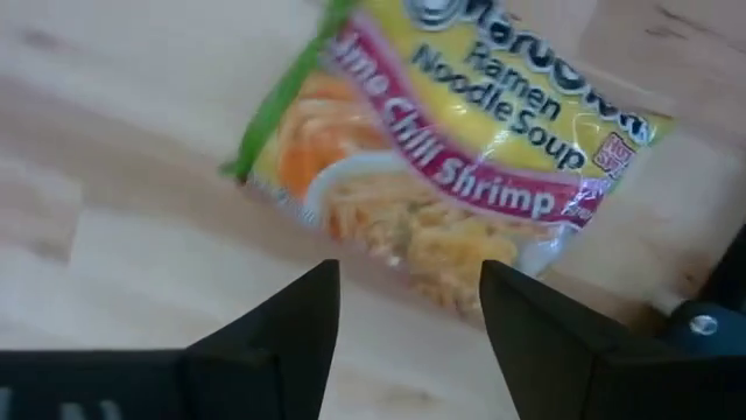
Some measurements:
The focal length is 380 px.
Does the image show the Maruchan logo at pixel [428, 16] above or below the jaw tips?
above
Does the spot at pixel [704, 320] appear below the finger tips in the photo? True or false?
true
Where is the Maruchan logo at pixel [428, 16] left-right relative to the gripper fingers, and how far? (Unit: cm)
right: 0.6 cm
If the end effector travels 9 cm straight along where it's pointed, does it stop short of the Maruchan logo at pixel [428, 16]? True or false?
false
